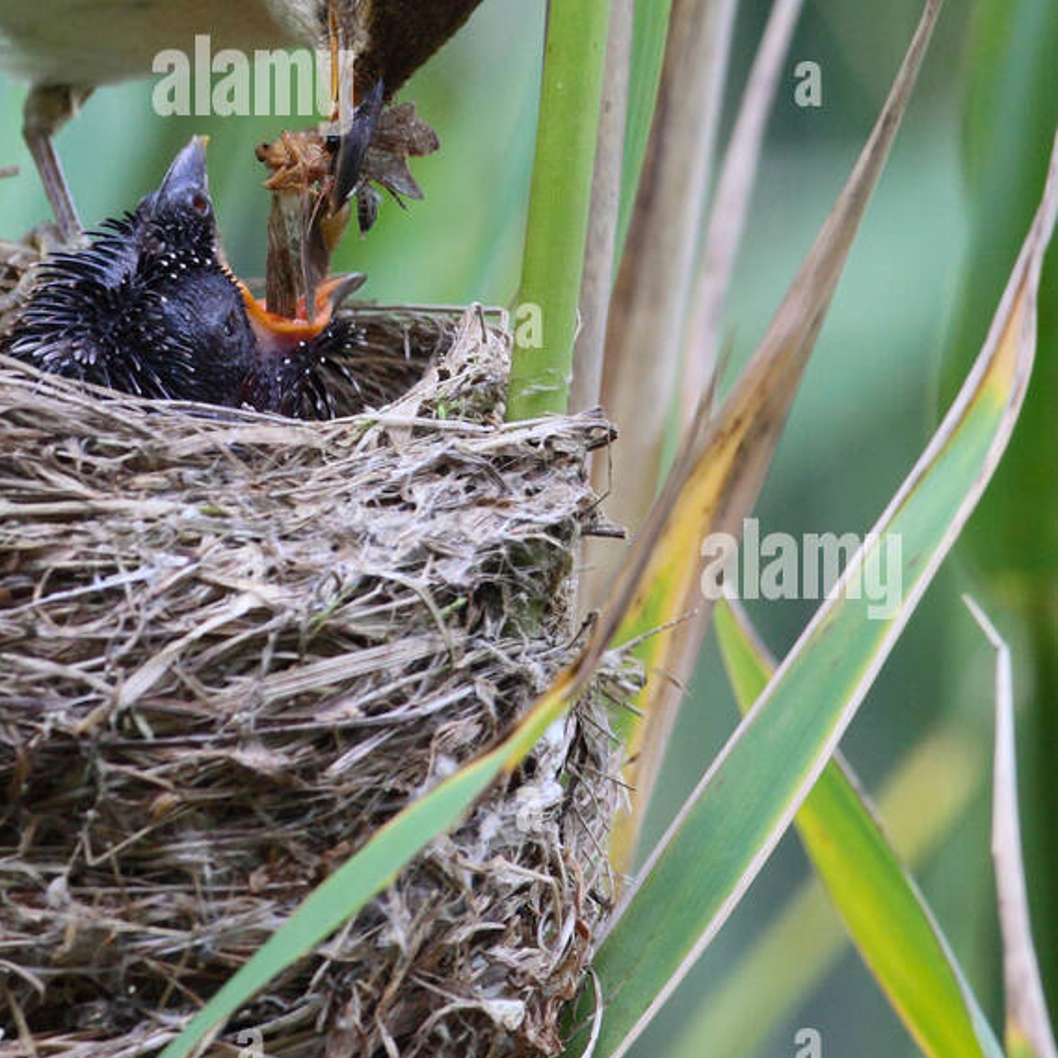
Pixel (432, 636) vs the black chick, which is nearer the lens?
pixel (432, 636)
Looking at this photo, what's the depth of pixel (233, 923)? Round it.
about 8 inches
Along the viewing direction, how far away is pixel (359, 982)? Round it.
about 8 inches
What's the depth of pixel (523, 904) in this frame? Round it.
about 9 inches
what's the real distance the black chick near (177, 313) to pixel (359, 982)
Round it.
about 3 inches
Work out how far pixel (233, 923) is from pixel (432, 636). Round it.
about 1 inch
